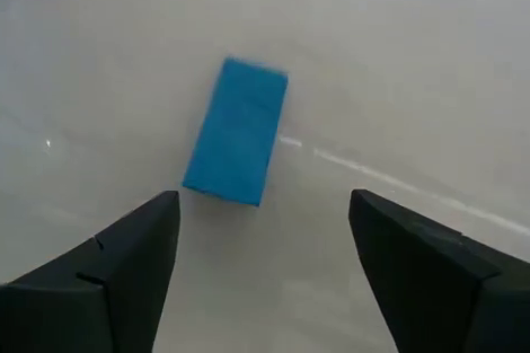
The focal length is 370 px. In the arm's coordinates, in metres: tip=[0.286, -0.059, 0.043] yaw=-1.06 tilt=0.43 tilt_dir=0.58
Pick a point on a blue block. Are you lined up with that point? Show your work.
Blue block: pixel (235, 143)
Going straight down, the gripper lands at: (266, 196)
Error right in the image ≈ -0.014 m
Error up in the image ≈ 0.023 m
Image right, in the arm's axes = (cos(yaw), sin(yaw)) = (cos(-1.06), sin(-1.06)) = (0.489, -0.872)
Image up, in the arm's axes = (-sin(yaw), cos(yaw)) = (0.872, 0.489)
Move = error right · image right + error up · image up = -0.014 · (0.489, -0.872) + 0.023 · (0.872, 0.489) = (0.013, 0.023) m
Goal = tip + move = (0.286, -0.059) + (0.013, 0.023) = (0.299, -0.036) m
Length of the move = √(0.013² + 0.023²) = 0.026 m
Lined up (within 0.02 m)? 0.026 ≥ 0.02, so no
